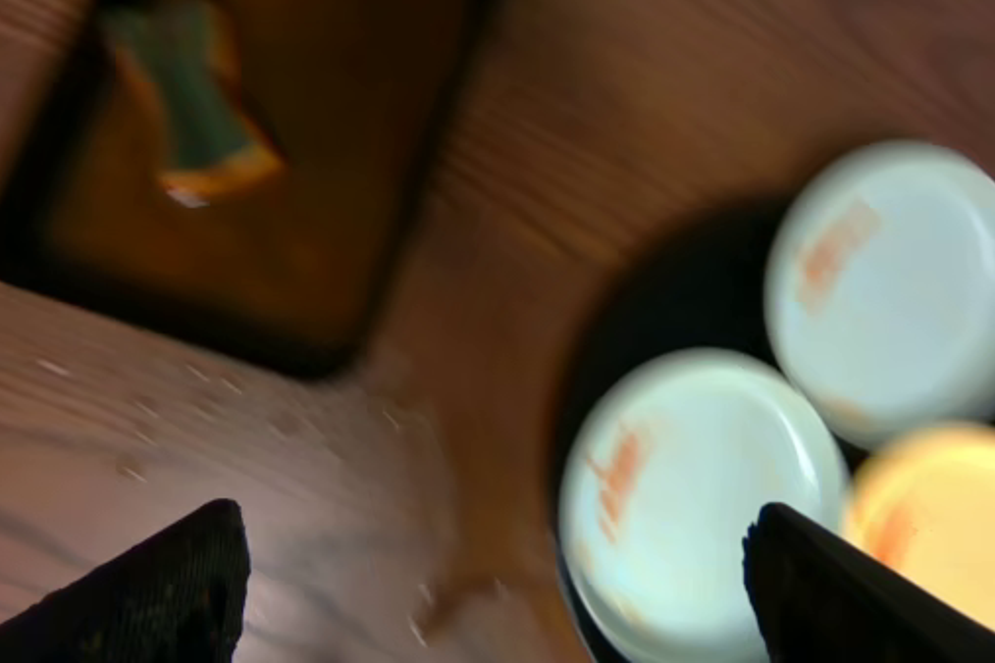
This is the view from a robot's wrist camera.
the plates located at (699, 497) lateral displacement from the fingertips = Right 12.5 cm
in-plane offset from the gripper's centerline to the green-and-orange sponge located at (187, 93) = Left 16.1 cm and up 3.0 cm
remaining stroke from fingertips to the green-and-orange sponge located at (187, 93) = 27.2 cm
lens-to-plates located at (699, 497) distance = 39.7 cm
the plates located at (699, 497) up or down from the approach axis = Down
